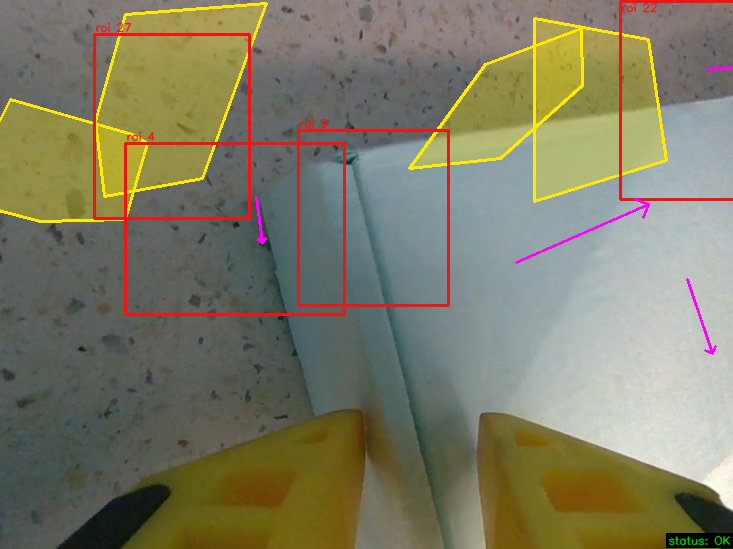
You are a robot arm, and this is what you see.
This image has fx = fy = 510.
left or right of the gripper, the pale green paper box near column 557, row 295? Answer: right
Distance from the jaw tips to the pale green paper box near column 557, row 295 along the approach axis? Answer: 26 millimetres
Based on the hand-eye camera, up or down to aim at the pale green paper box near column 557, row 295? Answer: up
